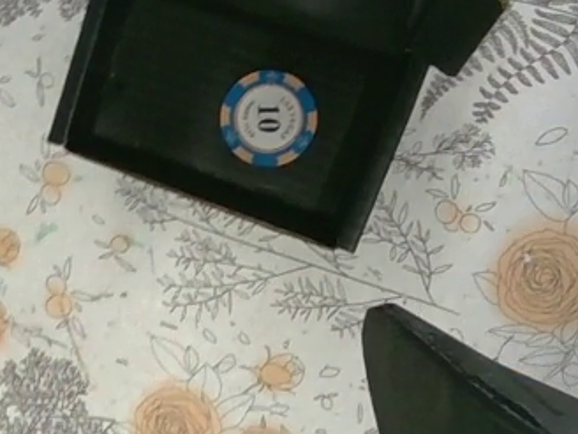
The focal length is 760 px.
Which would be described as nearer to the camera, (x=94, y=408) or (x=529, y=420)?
(x=529, y=420)

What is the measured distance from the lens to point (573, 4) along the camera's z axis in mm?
315

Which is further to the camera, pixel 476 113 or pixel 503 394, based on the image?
pixel 476 113

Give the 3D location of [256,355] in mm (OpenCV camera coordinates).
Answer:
(-15, 61, 339)

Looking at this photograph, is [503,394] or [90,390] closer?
[503,394]

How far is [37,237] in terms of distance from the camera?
1.109 ft

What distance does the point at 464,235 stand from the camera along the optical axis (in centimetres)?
32.8

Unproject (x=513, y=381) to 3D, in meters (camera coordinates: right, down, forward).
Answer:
(0.029, 0.022, 0.105)

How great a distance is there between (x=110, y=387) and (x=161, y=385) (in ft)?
0.080

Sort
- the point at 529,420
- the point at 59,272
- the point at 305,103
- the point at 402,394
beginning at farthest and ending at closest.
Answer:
the point at 59,272, the point at 305,103, the point at 402,394, the point at 529,420

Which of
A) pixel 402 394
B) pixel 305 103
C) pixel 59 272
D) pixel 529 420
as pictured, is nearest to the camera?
pixel 529 420

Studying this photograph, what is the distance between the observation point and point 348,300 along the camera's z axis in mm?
334

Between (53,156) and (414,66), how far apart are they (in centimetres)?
15.9

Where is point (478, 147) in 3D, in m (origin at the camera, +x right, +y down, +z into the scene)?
(0.075, -0.028, 0.323)

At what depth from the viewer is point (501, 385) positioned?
103 millimetres

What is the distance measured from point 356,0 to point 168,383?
0.606ft

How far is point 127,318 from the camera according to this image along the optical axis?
1.115 ft

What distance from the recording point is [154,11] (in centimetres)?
32.1

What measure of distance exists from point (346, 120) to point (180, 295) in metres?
0.104

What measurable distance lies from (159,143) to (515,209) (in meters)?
0.149

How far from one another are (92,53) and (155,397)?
0.156 metres

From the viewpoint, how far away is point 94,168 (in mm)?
333

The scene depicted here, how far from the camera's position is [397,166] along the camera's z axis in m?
0.325
